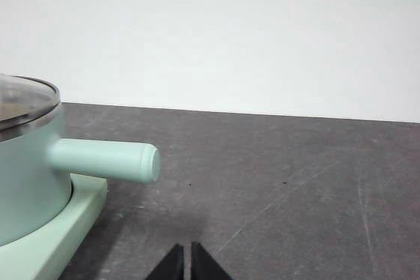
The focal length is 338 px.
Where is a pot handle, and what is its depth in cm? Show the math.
Position in the image: (108, 159)
Edge pixels: (48, 153), (159, 164)
Size in the image = √((159 - 48)² + (164 - 153)²) = 112 px
Real size ≈ 8.5 cm
Distance = focal length · real size / size in the image = 338 · 8.5 / 112 = 25.7 cm
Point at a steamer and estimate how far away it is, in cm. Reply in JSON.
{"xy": [0, 183], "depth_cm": 23.4}
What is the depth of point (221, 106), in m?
0.718
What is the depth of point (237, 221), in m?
0.379
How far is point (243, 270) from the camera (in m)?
0.313
